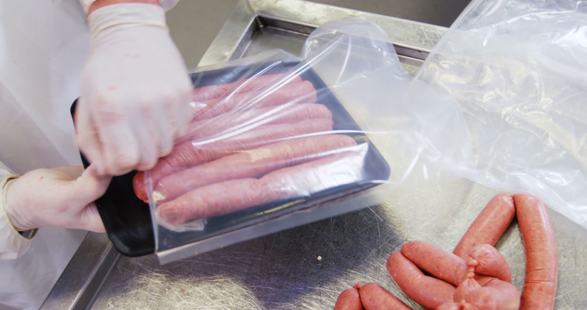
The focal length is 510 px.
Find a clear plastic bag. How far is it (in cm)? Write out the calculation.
Position in the image: (288, 138)
Opposite edges: (152, 208), (410, 76)
Size in pixels = √((410 − 152)² + (208 − 76)²) = 290 px
Physical size ≈ 28.0 cm
Distance = focal length × physical size / size in pixels = 510 × 28.0 / 290 = 49.2 cm
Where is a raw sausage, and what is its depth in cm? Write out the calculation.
Position in the image: (262, 189)
Opposite edges: (158, 215), (361, 164)
Size in pixels = √((361 − 158)² + (215 − 164)²) = 209 px
Physical size ≈ 18.7 cm
Distance = focal length × physical size / size in pixels = 510 × 18.7 / 209 = 45.6 cm
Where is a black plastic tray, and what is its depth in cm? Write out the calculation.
Position in the image: (137, 212)
Opposite edges: (106, 228), (357, 127)
Size in pixels = √((357 − 106)² + (228 − 127)²) = 271 px
Physical size ≈ 25.8 cm
Distance = focal length × physical size / size in pixels = 510 × 25.8 / 271 = 48.6 cm
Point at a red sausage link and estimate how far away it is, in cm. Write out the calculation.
Position in the image: (250, 164)
Opposite edges: (144, 198), (352, 138)
Size in pixels = √((352 − 144)² + (198 − 138)²) = 216 px
Physical size ≈ 19.8 cm
Distance = focal length × physical size / size in pixels = 510 × 19.8 / 216 = 46.8 cm
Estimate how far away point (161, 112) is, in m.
0.441
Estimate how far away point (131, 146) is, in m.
0.431
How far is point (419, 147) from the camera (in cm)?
52.5
